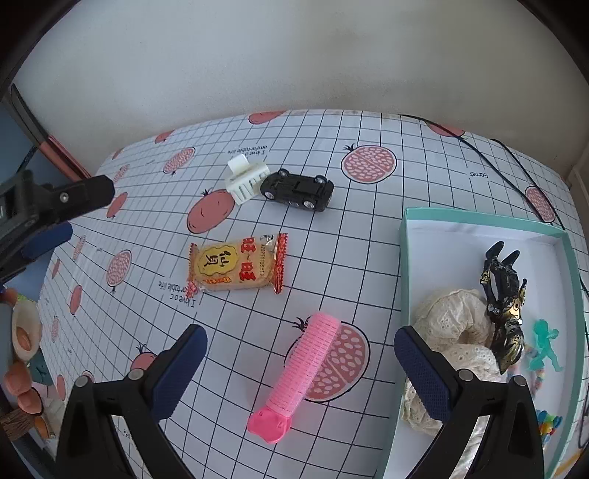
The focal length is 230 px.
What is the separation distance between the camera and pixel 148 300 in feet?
0.756

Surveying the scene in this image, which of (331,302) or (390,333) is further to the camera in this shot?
(331,302)

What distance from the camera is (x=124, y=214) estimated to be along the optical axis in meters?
0.325

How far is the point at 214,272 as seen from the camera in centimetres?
19.1

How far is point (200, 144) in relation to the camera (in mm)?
346

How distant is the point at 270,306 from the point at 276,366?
0.172ft

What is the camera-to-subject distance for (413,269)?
177 mm

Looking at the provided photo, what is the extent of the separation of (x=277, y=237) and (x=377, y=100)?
1.091ft

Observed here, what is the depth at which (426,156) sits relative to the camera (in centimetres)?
22.7

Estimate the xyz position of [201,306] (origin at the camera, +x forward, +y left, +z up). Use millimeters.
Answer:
(210, 98, -47)

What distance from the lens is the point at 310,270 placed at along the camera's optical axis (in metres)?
0.202

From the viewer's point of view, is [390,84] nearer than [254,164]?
No

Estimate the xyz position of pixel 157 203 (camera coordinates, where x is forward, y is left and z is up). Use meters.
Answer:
(0.304, 0.228, 0.090)

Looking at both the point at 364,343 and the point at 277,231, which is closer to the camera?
the point at 364,343

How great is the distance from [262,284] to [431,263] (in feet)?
0.496

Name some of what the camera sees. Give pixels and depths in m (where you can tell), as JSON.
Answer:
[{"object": "black toy car", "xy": [297, 190], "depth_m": 0.209}, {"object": "black cable", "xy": [515, 158]}, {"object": "teal box", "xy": [482, 221], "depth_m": 0.157}, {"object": "snack packet", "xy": [236, 267], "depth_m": 0.188}, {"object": "white plastic clip", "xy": [246, 181], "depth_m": 0.227}, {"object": "cream lace scrunchie", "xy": [453, 324]}]

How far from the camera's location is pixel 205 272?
19.3cm

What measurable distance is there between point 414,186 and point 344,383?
20.5 cm
